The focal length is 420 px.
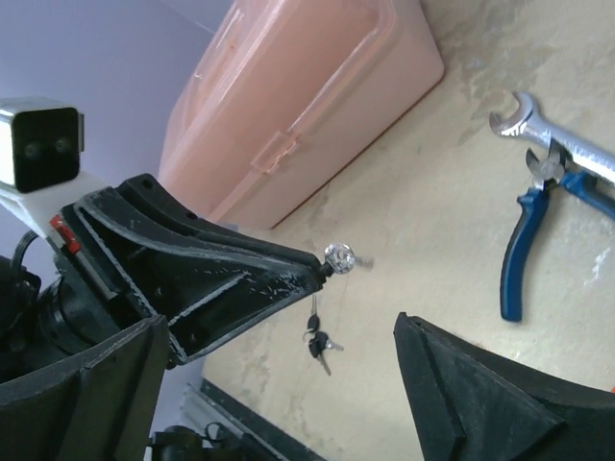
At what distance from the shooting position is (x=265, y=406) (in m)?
0.600

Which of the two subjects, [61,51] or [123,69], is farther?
[123,69]

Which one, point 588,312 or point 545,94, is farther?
point 545,94

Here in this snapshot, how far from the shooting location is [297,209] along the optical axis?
69.2 cm

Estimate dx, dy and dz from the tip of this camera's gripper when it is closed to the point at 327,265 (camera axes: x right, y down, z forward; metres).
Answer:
(0.018, -0.011, 0.054)

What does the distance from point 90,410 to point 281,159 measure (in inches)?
19.60

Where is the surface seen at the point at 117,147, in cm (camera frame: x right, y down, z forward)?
(-36.6, -16.0, 78.6)

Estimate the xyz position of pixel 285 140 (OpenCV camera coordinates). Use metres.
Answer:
(-0.028, -0.115, 0.535)

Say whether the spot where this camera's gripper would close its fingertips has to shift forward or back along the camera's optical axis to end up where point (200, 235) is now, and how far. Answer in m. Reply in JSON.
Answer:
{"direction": "forward", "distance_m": 0.069}

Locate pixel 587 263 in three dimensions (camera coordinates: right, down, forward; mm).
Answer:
(208, 25, 317)

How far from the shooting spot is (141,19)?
82.9 cm

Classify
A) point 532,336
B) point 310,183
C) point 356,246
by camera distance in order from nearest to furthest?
point 532,336, point 356,246, point 310,183

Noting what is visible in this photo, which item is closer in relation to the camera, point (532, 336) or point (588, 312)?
point (588, 312)

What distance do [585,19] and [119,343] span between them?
0.456 meters

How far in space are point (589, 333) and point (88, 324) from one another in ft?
1.084

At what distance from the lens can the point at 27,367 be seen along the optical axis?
24.1cm

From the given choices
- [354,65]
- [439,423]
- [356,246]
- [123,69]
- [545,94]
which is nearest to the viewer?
[439,423]

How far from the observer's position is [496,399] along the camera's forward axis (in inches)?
2.83

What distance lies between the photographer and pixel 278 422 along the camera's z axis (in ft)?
1.857

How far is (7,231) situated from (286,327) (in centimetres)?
50.0

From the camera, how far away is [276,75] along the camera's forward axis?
18.48 inches

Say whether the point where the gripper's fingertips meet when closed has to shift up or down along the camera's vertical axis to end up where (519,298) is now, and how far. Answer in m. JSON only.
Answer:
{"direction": "down", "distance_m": 0.027}

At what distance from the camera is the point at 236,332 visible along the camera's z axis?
21.0cm

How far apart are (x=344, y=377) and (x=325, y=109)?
318 millimetres

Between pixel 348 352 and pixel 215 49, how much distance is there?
1.474 feet

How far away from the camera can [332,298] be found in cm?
55.0

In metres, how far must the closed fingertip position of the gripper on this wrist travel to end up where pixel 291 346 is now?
0.466
